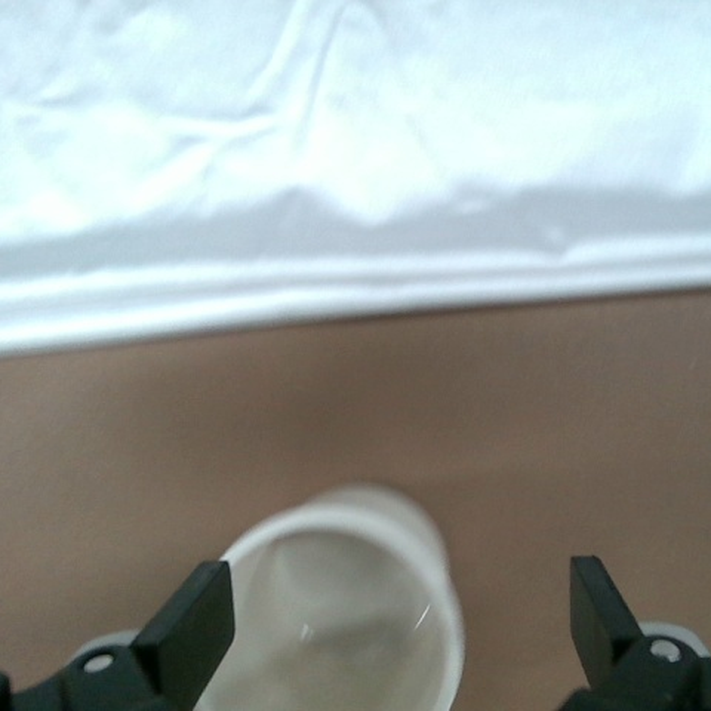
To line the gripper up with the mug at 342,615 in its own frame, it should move 36 mm left and 77 mm down.
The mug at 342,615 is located 135 mm from the end effector's fingertips.
